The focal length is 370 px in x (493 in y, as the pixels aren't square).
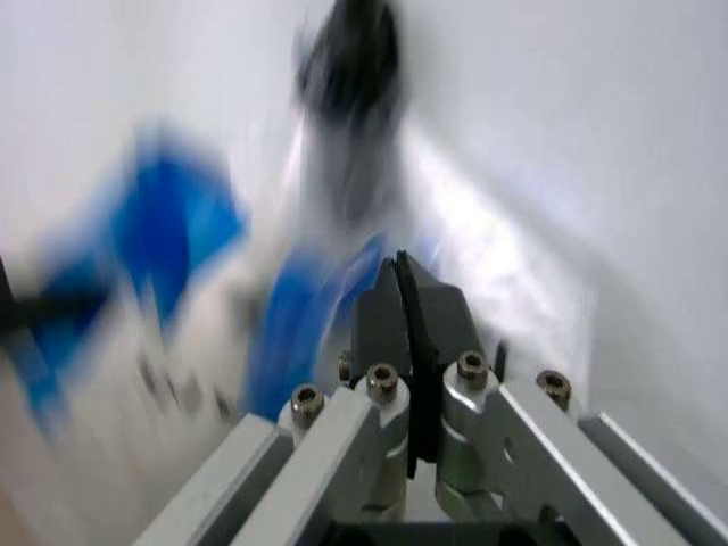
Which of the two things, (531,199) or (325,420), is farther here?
(531,199)

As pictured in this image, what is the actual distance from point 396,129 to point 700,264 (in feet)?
0.600

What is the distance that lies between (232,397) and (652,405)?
29.9cm

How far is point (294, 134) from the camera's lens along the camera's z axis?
31.1 centimetres

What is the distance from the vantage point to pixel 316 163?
0.265m

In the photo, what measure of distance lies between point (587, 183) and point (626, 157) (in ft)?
0.070

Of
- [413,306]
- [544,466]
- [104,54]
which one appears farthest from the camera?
[104,54]

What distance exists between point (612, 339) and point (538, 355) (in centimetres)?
8.3

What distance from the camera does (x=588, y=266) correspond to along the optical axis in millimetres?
230

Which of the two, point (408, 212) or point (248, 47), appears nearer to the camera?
point (408, 212)

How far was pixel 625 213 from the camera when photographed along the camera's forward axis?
0.215m

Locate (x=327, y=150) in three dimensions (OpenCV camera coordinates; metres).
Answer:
(-0.023, -0.066, 0.259)

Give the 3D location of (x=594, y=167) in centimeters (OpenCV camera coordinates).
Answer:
(13.8, -4.9, 21.7)

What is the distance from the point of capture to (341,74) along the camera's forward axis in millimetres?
230

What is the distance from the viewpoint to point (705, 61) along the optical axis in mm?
185

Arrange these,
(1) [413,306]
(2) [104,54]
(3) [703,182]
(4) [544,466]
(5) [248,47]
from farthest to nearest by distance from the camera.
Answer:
(2) [104,54]
(5) [248,47]
(3) [703,182]
(1) [413,306]
(4) [544,466]

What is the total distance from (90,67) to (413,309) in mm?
488

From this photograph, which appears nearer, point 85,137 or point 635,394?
point 635,394

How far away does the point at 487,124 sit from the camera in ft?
0.782

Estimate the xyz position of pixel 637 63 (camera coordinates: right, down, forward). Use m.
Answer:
(0.149, -0.086, 0.197)

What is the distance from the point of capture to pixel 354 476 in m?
0.070

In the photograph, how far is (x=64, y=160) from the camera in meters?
0.495
